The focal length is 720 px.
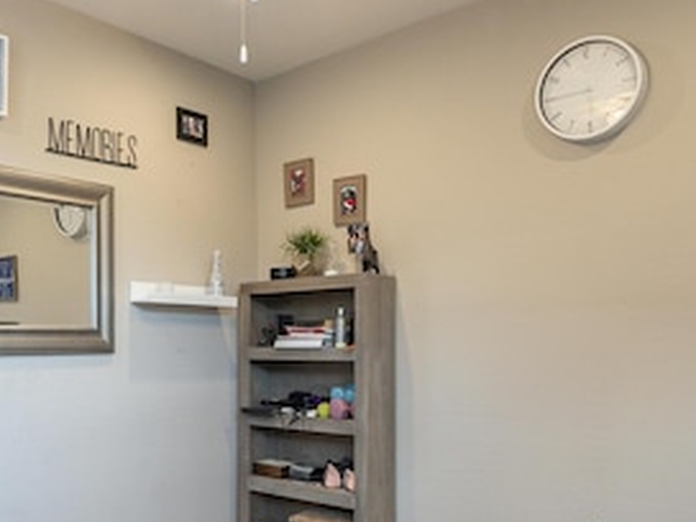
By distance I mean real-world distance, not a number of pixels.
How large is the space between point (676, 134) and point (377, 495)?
1844 mm

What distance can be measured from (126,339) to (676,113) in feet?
7.72

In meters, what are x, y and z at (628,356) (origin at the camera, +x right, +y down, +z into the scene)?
(1.04, 0.39, 2.98)

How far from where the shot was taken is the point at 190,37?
3501 millimetres

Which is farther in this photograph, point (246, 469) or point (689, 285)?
point (246, 469)

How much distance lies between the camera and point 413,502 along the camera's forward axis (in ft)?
11.0

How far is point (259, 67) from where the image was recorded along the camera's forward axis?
12.9ft

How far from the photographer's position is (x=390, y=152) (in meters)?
3.64

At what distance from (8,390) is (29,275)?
1.57ft

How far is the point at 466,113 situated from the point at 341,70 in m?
0.73

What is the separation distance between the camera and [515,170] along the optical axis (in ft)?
10.8

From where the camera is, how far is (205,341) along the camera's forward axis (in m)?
3.62

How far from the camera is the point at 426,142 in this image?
3546 mm

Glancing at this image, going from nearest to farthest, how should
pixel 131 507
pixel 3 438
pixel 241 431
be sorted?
pixel 3 438 → pixel 131 507 → pixel 241 431

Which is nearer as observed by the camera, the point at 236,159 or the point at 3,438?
the point at 3,438

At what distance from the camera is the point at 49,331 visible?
2839 mm

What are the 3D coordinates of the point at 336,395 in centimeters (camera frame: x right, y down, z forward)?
(-7, 65, 345)

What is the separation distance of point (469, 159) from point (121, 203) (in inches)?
61.7

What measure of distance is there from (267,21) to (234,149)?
76cm

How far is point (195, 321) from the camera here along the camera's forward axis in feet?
11.7

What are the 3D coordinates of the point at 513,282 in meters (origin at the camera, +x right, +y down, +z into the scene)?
(0.67, 0.11, 3.26)

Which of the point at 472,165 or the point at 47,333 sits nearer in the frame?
the point at 47,333

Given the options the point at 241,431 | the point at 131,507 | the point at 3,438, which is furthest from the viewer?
the point at 241,431
